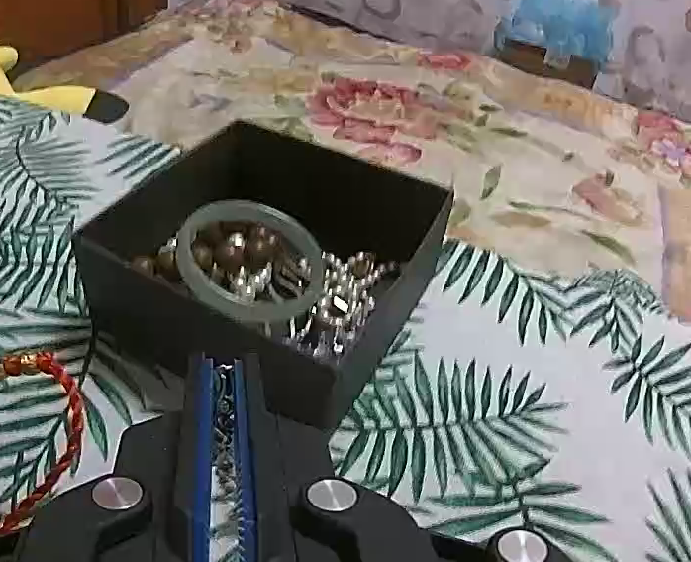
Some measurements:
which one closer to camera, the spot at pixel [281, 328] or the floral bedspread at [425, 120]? the spot at pixel [281, 328]
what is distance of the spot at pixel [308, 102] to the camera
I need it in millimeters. 1119 millimeters
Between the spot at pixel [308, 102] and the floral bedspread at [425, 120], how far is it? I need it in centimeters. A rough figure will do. 22 centimeters
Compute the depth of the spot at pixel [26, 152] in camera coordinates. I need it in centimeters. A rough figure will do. 38 centimeters
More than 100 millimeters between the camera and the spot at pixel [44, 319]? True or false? true
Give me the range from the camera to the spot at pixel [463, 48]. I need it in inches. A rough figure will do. 78 inches
